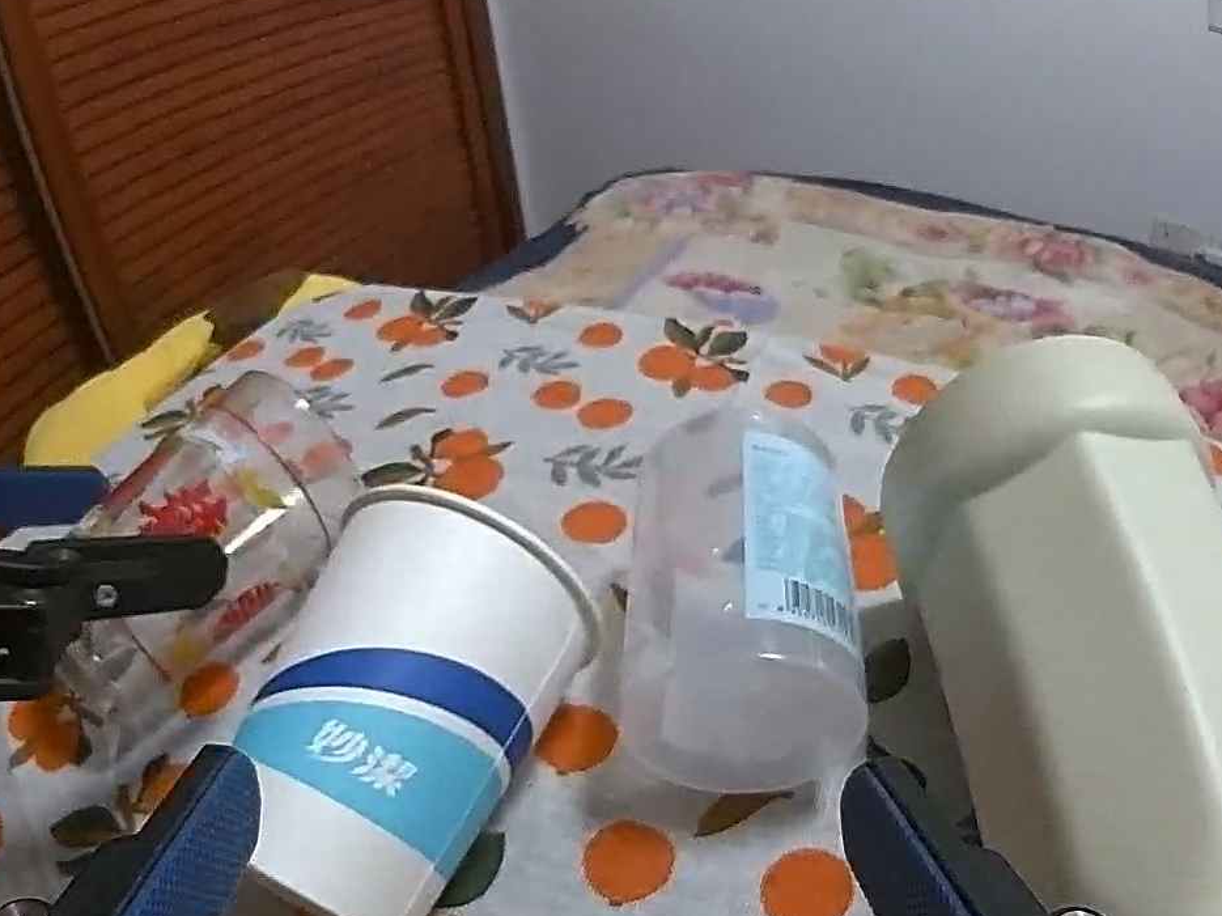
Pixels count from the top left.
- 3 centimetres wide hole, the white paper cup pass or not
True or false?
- False
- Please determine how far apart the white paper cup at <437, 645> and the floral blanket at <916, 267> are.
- 103.7 centimetres
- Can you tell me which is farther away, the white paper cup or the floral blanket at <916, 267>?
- The floral blanket
